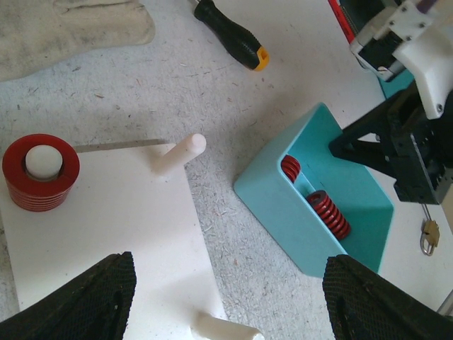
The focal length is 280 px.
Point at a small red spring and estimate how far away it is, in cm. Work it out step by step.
Position in the image: (318, 200)
Edges: (313, 192), (346, 236)
Span in the image = sqrt((346 - 313)^2 + (236 - 192)^2) = 55 px
Actual span: about 5.6 cm
Depth = focal length * actual span / span in the image = 280 * 5.6 / 55 = 28.5 cm
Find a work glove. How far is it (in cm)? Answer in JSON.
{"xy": [43, 32], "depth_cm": 18.0}
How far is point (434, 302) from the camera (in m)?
0.445
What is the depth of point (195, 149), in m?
0.167
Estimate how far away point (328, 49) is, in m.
0.468
